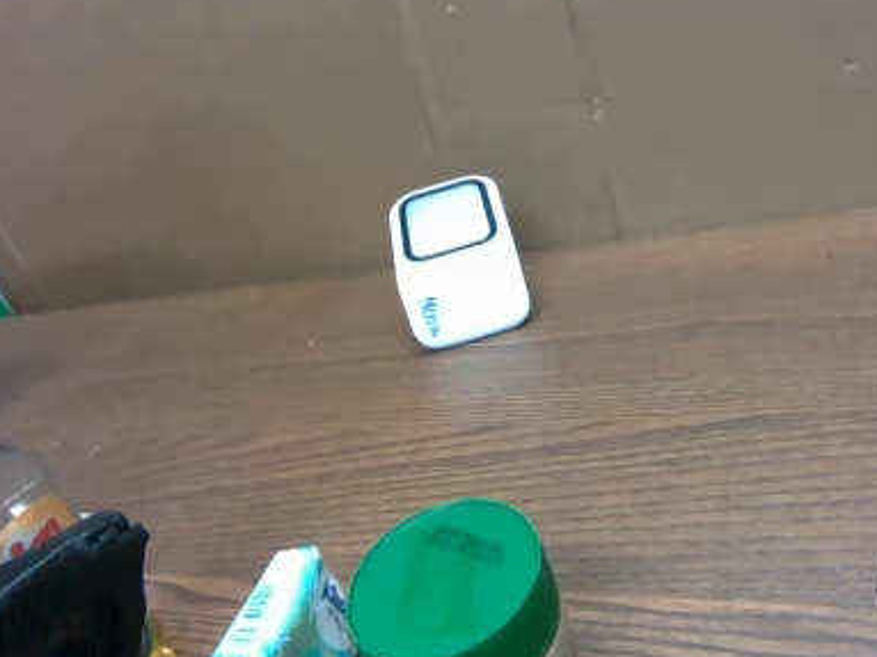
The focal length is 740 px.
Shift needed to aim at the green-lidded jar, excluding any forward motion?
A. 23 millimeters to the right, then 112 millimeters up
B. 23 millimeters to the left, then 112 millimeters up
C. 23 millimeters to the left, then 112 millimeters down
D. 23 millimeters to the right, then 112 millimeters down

C

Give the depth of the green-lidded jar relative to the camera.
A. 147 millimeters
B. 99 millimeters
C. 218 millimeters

C

